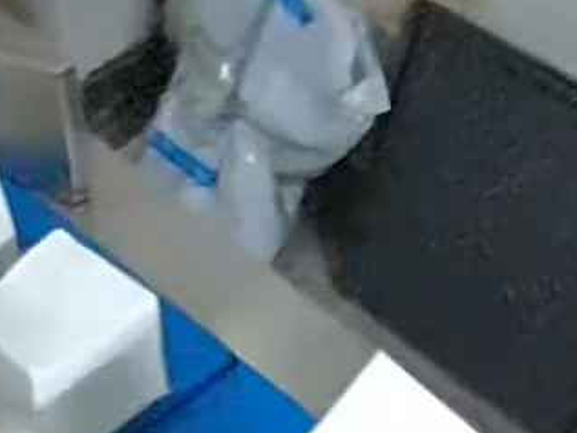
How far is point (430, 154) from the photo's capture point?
1738 millimetres

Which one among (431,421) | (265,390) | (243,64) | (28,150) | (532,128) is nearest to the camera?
(431,421)

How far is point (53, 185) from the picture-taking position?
1.023 m

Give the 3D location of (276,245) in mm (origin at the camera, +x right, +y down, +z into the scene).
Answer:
(-20, 51, 1865)

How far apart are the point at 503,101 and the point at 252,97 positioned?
42.0cm

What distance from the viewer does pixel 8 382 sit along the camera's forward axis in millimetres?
731

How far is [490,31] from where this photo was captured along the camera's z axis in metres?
1.613

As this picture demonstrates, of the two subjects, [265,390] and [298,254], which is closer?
[265,390]

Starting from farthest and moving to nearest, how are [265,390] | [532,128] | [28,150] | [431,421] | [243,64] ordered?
[243,64], [532,128], [28,150], [265,390], [431,421]

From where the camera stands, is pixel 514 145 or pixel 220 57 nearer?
pixel 514 145

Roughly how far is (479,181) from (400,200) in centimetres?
14.3

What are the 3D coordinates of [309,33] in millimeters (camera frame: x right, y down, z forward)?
(33, -283, 1676)

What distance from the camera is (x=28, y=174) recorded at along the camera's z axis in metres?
1.019

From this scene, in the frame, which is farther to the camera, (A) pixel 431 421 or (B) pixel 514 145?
(B) pixel 514 145

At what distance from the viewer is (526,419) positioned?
178.7 centimetres

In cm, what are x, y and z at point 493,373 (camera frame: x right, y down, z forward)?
(35.4, 27.0, 180.8)

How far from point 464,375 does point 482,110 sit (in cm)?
47.0

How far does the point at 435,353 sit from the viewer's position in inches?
72.32

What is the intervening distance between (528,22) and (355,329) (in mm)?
616

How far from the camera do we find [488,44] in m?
1.626

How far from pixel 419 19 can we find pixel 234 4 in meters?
0.330

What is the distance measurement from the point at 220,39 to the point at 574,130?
61.8 centimetres

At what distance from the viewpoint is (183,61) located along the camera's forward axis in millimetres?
1879
